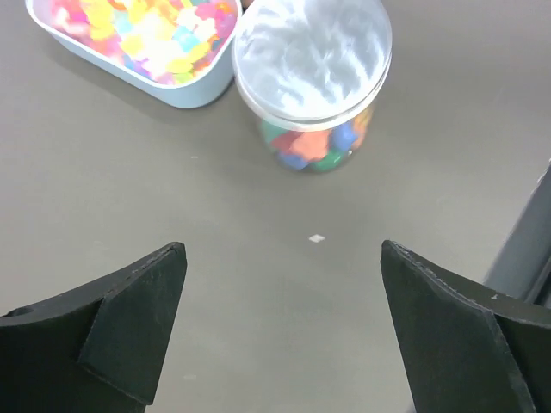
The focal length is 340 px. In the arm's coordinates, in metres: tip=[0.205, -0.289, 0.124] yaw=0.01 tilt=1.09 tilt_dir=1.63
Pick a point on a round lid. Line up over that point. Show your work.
Round lid: at (311, 58)
Spot straight below the gripper: (299, 263)
Gap right in the image: about 0.015 m
Gap up in the image: about 0.101 m
Image right, in the arm's axes = (cos(yaw), sin(yaw)) = (cos(0.01), sin(0.01)) = (1.000, 0.010)
Image up, in the arm's axes = (-sin(yaw), cos(yaw)) = (-0.010, 1.000)
Move = gap right * image right + gap up * image up = 0.015 * (1.000, 0.010) + 0.101 * (-0.010, 1.000) = (0.014, 0.101) m
Goal = tip + move = (0.205, -0.289) + (0.014, 0.101) = (0.219, -0.188) m
Length of the move = sqrt(0.014^2 + 0.101^2) = 0.102 m
Lined up before moving (within 0.02 m)? 0.102 >= 0.02, so no
